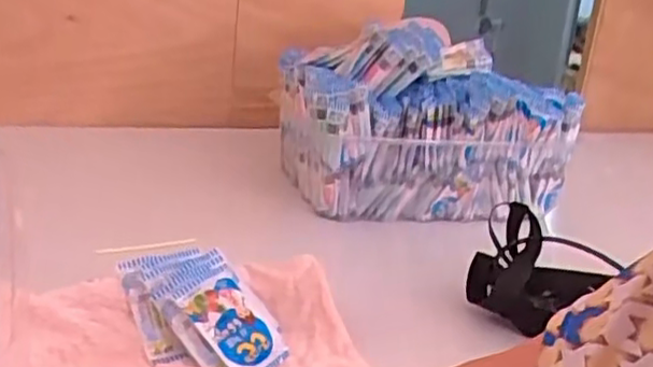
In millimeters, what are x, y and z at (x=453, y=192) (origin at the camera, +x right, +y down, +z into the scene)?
(182, 12, 1047)

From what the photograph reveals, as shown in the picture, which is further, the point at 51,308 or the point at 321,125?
the point at 321,125

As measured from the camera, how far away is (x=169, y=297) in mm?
630

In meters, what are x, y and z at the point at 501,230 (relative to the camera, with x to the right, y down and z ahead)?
(0.250, 0.067, 1.038)

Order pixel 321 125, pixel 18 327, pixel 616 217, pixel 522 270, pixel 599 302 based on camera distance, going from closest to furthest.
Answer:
pixel 599 302, pixel 18 327, pixel 522 270, pixel 321 125, pixel 616 217

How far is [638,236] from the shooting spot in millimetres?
1830

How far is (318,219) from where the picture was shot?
1.03 metres

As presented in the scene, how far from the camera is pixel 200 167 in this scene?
1.33 m

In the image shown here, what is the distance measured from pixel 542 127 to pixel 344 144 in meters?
0.29

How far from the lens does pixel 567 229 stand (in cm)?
174.0

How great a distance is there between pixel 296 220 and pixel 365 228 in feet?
0.32

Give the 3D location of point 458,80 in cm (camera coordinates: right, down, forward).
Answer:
(18.7, -14.6, 102.9)

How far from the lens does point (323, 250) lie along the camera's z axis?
3.361ft

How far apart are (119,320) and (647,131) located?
60.87 inches

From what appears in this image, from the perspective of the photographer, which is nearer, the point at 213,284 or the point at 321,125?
the point at 213,284

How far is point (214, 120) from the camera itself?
1.57 m

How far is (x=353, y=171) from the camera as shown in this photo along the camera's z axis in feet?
3.23

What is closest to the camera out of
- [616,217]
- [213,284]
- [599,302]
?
[599,302]

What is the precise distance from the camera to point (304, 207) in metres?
1.05

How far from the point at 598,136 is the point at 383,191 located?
2.944ft

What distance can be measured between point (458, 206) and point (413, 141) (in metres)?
0.14

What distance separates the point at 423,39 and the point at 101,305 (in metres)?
0.59

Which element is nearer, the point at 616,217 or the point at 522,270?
the point at 522,270
